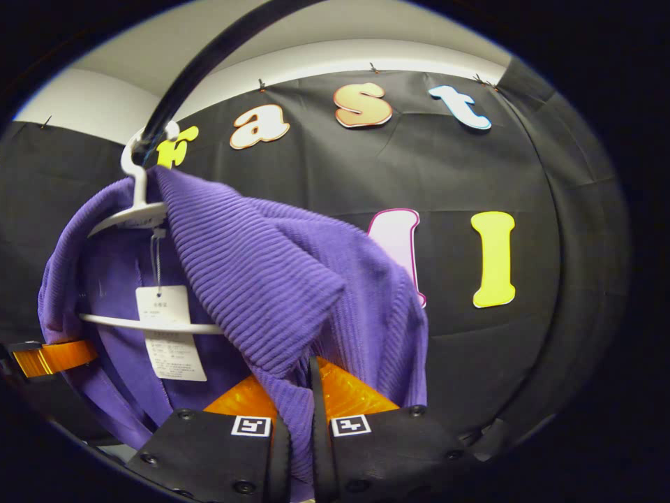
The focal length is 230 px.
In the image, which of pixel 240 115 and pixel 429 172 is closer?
pixel 429 172

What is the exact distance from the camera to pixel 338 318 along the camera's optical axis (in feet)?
0.345

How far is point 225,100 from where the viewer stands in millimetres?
682

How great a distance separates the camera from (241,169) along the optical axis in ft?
2.023

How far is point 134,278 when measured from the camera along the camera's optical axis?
0.118 meters

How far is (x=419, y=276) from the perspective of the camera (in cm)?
51.0

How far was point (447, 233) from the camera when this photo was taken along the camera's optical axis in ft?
1.685

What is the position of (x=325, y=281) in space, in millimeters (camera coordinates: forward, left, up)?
(100, 4, -15)

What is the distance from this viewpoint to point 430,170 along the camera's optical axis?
0.545 meters

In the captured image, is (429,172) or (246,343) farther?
(429,172)

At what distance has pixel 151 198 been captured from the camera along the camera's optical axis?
0.381ft

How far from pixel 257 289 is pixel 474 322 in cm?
58.7

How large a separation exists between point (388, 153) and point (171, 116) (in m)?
0.580

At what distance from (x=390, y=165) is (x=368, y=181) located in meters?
0.089

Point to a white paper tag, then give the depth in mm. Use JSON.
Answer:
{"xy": [167, 339], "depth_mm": 116}

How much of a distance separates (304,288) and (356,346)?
0.045 metres

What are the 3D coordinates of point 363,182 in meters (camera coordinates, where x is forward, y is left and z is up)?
(0.565, -0.081, 0.205)

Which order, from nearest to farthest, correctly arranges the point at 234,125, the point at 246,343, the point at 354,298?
the point at 246,343, the point at 354,298, the point at 234,125
